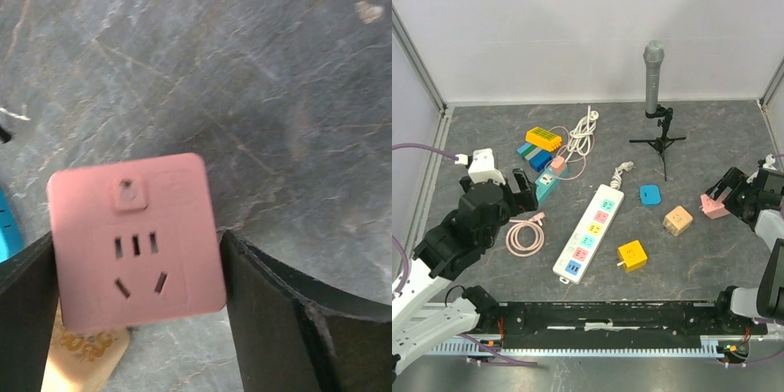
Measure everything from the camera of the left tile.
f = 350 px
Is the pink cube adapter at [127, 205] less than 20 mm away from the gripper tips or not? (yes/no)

no

